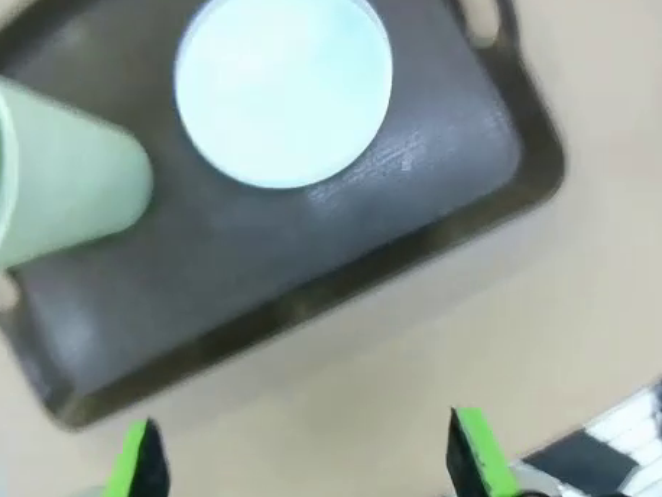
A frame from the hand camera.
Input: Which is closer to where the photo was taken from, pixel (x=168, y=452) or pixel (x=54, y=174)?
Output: pixel (x=54, y=174)
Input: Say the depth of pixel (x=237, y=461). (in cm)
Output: 34.9 cm
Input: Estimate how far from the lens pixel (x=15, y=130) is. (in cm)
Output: 16.8 cm
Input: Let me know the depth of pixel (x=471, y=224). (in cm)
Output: 30.6 cm
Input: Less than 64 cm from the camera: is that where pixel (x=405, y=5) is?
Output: yes
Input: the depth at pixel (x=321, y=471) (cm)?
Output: 34.6 cm
